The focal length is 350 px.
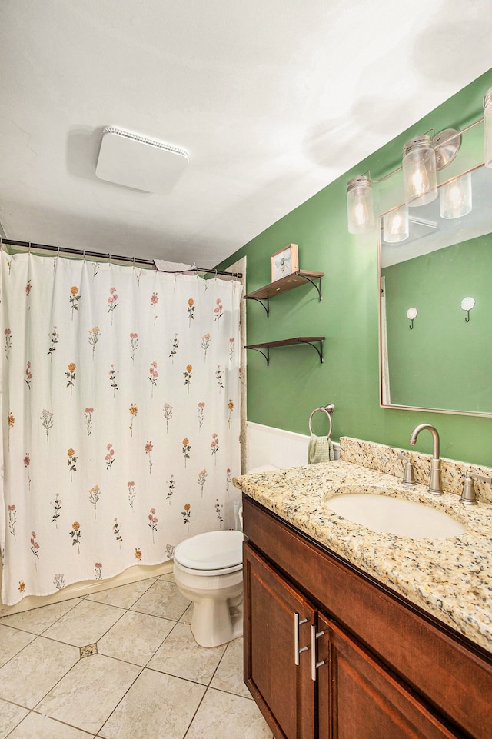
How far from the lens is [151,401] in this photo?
2.32 metres

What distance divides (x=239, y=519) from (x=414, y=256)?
5.76ft

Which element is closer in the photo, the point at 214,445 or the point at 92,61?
the point at 92,61

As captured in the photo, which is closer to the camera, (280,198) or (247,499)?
(247,499)

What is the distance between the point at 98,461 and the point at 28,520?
0.47 metres

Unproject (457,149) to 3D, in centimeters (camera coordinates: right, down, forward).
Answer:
(70, -73, 117)

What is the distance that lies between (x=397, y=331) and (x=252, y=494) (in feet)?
2.78

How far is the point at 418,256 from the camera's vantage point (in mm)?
1326

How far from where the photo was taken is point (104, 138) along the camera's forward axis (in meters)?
1.35

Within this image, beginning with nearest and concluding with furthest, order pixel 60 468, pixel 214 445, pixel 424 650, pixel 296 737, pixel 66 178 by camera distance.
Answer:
pixel 424 650 → pixel 296 737 → pixel 66 178 → pixel 60 468 → pixel 214 445

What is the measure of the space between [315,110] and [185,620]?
2.44 m

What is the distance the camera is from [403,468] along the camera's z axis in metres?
1.29

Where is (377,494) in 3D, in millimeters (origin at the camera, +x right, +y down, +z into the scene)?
(453, 430, 1219)

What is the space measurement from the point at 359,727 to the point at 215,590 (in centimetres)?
97

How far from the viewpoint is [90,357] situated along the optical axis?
7.11ft

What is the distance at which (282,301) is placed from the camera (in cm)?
218

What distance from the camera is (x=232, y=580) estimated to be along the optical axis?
1.67 m

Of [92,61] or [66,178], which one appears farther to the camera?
[66,178]

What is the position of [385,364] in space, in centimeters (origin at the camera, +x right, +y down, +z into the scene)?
(57, -2, 145)

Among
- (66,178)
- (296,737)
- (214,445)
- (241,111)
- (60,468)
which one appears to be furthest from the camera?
(214,445)

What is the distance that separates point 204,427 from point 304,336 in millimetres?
995

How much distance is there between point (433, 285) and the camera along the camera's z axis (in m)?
1.27

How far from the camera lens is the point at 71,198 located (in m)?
1.90
